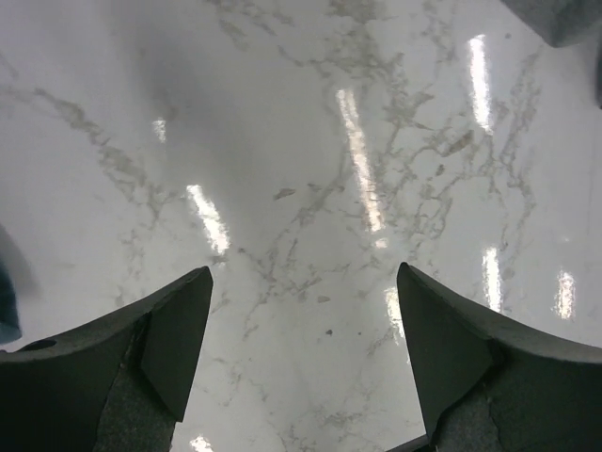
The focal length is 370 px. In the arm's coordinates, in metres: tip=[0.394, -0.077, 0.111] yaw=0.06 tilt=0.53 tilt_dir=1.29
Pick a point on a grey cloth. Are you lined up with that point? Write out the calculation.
Grey cloth: at (562, 23)
Spot straight below the gripper: (274, 200)
Gap right in the image ≈ 0.184 m
Gap up in the image ≈ 0.106 m
Image right, in the arm's axes = (cos(yaw), sin(yaw)) = (cos(0.06), sin(0.06)) = (0.998, 0.060)
Image up, in the arm's axes = (-sin(yaw), cos(yaw)) = (-0.060, 0.998)
Move = gap right · image right + gap up · image up = 0.184 · (0.998, 0.060) + 0.106 · (-0.060, 0.998) = (0.177, 0.117) m
Goal = tip + move = (0.394, -0.077) + (0.177, 0.117) = (0.571, 0.040) m
Length of the move = √(0.177² + 0.117²) = 0.212 m
Lined up (within 0.02 m)? 0.212 ≥ 0.02, so no
